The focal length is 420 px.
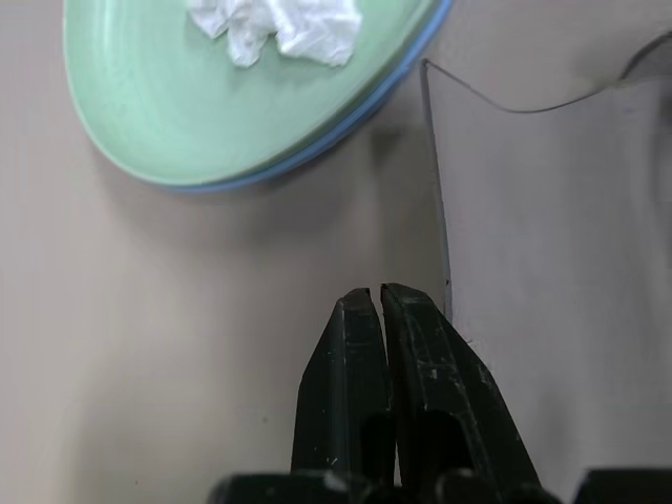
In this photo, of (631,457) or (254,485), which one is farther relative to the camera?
(631,457)

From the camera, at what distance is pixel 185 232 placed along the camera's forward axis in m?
0.18

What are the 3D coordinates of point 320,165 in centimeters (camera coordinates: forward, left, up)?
(14.9, 0.7, 3.3)

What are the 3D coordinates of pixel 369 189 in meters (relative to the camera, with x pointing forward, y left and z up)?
(0.138, -0.010, 0.022)

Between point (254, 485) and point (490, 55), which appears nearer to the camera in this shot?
point (254, 485)

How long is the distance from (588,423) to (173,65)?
206 mm

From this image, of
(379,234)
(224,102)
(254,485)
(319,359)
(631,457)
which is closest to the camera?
(254,485)

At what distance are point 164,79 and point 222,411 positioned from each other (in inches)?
5.78

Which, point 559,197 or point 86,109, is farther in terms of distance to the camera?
point 86,109

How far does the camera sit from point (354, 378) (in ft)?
0.22

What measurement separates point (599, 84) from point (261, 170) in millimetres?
107

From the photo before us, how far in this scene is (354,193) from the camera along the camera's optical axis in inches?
5.56

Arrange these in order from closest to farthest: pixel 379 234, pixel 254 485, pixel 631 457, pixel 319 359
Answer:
pixel 254 485, pixel 319 359, pixel 631 457, pixel 379 234

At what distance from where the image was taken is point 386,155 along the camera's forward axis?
0.14 metres

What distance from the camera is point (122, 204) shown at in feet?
0.66

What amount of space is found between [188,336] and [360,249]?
8.4cm

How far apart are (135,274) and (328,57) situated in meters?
0.13

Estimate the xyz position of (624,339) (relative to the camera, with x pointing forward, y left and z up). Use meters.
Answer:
(0.109, -0.076, -0.022)

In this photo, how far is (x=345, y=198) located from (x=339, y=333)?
0.246 ft

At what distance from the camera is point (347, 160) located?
144 mm

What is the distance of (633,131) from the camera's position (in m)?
0.12

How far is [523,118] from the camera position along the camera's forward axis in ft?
0.41

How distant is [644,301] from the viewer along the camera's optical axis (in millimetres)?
113
